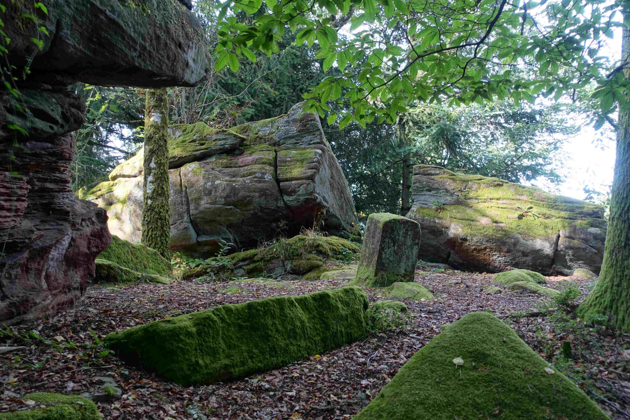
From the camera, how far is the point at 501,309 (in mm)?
5502

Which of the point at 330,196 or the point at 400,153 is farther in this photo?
the point at 400,153

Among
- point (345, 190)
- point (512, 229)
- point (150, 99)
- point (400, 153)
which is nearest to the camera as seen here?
point (150, 99)

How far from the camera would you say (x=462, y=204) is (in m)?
12.0

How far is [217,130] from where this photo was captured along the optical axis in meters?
12.2

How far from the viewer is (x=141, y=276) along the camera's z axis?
6.60m

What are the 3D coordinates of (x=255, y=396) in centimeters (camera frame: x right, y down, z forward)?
(-47, 149, 304)

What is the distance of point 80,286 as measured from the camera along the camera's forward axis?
4.45 meters

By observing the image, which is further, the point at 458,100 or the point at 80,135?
the point at 80,135

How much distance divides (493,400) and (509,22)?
350cm

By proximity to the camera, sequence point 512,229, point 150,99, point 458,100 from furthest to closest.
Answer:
point 512,229 > point 150,99 > point 458,100

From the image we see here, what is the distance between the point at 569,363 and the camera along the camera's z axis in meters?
3.36

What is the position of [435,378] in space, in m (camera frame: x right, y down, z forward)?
(0.74, 1.03, 2.33)

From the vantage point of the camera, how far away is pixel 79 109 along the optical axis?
404cm

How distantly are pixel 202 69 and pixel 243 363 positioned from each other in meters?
3.57

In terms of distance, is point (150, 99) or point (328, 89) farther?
point (150, 99)

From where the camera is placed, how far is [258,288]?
6.70m

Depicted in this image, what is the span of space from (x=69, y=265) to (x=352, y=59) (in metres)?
3.80

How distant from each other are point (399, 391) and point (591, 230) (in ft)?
37.3

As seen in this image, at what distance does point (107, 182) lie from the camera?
1283cm

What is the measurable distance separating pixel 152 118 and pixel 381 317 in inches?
270

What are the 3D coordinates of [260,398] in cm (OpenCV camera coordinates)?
(-43, 149, 302)

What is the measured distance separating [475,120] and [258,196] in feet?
30.1
